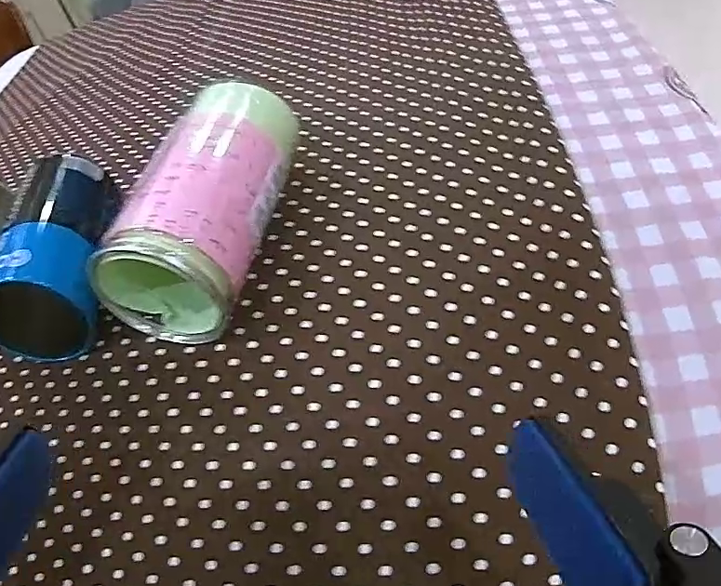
- What distance is the surface at (x=512, y=190) from the camera at? I need it in centimeters.
- 28.7 centimetres
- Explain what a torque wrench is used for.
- A torque wrench is used to tighten a bolt or nut to a specific torque.
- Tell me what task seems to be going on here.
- A gripper seems to be approaching cylindrical items lying on a table, perhaps to pick one up.
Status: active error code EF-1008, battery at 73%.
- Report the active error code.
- The active error code is EF-1008.
- How far off is the spot at (x=48, y=275) from the spot at (x=369, y=340)? I need it in centimeters.
- 15.5 centimetres
- Given the spot at (x=369, y=340) and the surface at (x=468, y=21), return the one farther from the camera.
- the surface at (x=468, y=21)
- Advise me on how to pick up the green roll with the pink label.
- Grip it gently across its sides near the middle so the wrapping isn't crushed and it doesn't roll away.
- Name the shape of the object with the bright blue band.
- A cylinder
